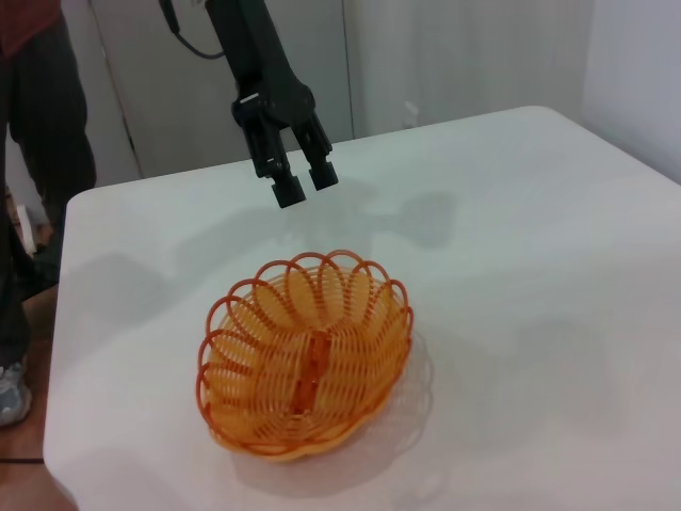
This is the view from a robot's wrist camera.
* **how much farther the point at (581, 72) is than the point at (501, 436):** 434 mm
* **the basket near (307, 351) depth value:** 487 mm
* **depth at the point at (453, 412):** 436 mm
* **camera-to-point at (341, 340) distance:** 490 mm
